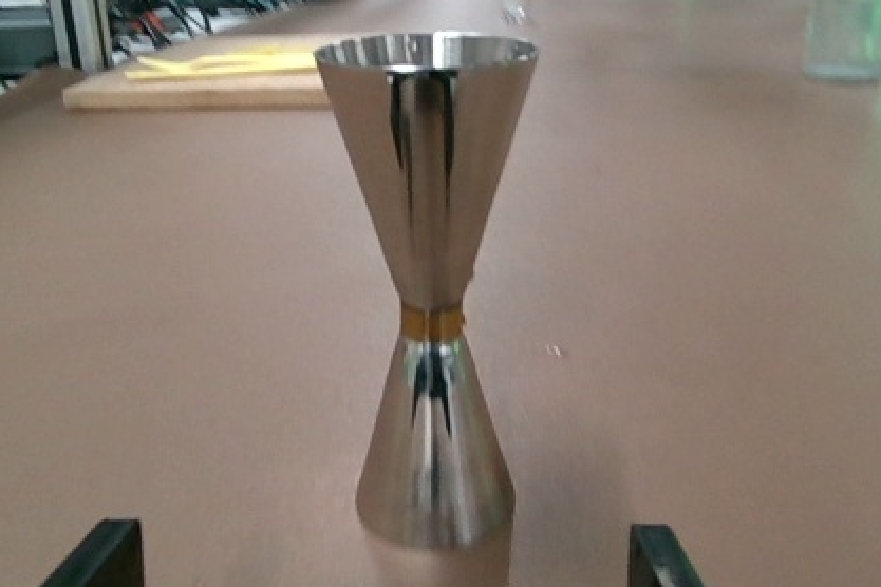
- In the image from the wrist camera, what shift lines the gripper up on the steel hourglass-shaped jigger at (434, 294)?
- Right 0.9 cm, up 4.6 cm
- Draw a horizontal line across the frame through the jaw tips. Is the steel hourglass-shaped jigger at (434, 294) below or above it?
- Above
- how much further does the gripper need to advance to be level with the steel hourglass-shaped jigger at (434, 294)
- Around 2.4 cm
